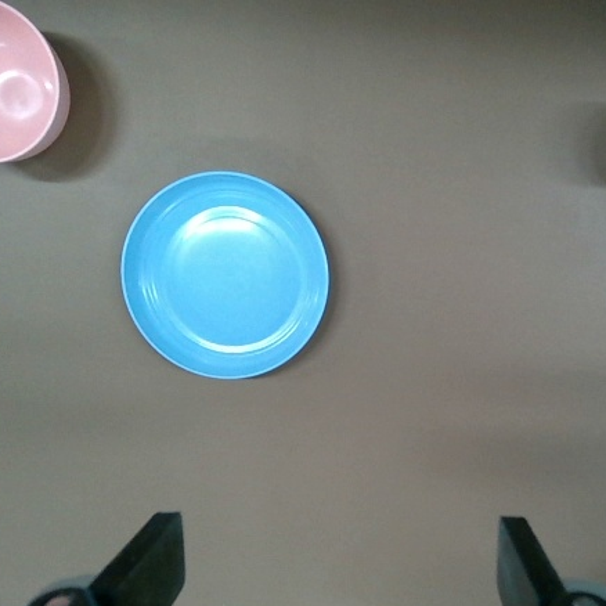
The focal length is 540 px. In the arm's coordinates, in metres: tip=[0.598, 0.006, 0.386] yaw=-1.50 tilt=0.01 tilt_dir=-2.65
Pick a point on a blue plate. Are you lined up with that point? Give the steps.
Blue plate: at (226, 263)
Going straight down, the gripper lands at: (365, 345)
Gap right in the picture ≈ -0.136 m
Gap up in the picture ≈ 0.084 m
Picture right, in the arm's axes = (cos(yaw), sin(yaw)) = (cos(-1.50), sin(-1.50)) = (0.071, -0.997)
Picture up, in the arm's axes = (-sin(yaw), cos(yaw)) = (0.997, 0.071)
Move = gap right · picture right + gap up · picture up = -0.136 · (0.071, -0.997) + 0.084 · (0.997, 0.071) = (0.074, 0.142) m
Goal = tip + move = (0.598, 0.006) + (0.074, 0.142) = (0.672, 0.148) m
Distance to move = √(0.074² + 0.142²) = 0.160 m
Lined up (within 0.02 m)? 0.160 ≥ 0.02, so no
